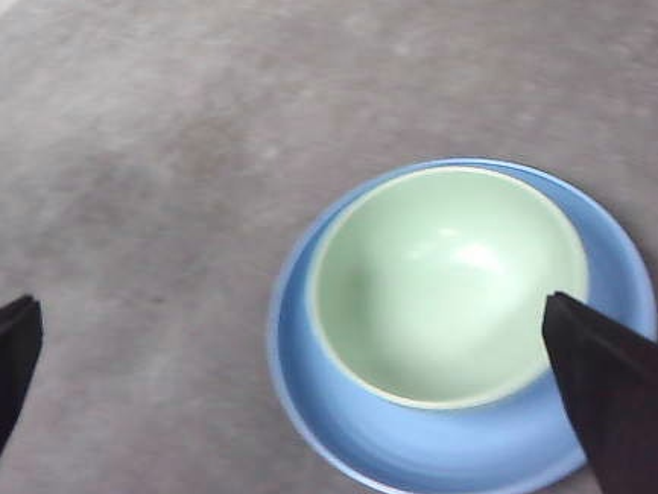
Seen through the back of a slide of this image, which side holds the plate at x=430, y=467, right or left?
1. right
2. left
2
Pushing the plate at x=430, y=467 from its right side in the image, would it travel toward the edge or the middle of the photo?
1. the edge
2. the middle
2
